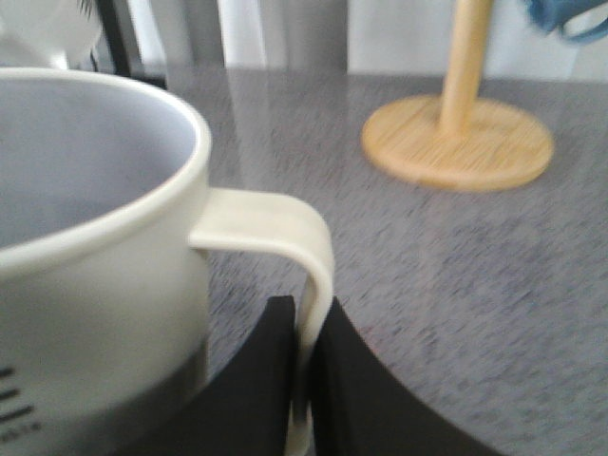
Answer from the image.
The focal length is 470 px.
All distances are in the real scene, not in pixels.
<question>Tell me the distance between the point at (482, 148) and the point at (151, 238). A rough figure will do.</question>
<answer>They're about 29 centimeters apart.</answer>
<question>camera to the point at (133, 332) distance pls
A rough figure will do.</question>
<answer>The point at (133, 332) sits about 9 centimeters away.</answer>
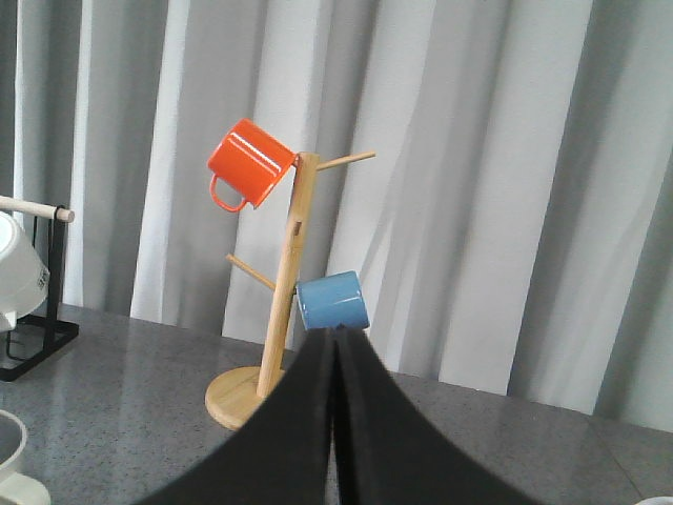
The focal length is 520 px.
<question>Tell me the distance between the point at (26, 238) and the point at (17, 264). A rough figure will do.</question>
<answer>They're about 3 centimeters apart.</answer>
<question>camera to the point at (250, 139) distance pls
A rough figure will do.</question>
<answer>The point at (250, 139) sits about 52 centimeters away.</answer>
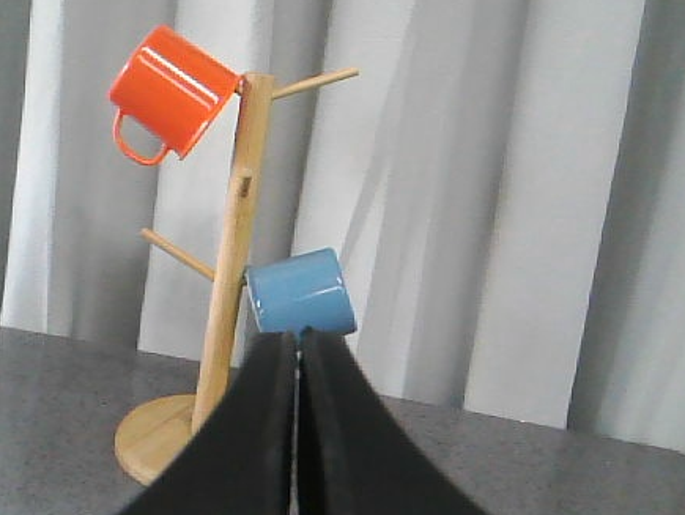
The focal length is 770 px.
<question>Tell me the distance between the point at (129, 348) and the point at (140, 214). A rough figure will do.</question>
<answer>They're about 13 centimeters apart.</answer>
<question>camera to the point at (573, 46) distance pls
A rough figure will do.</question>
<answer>The point at (573, 46) sits about 64 centimeters away.</answer>
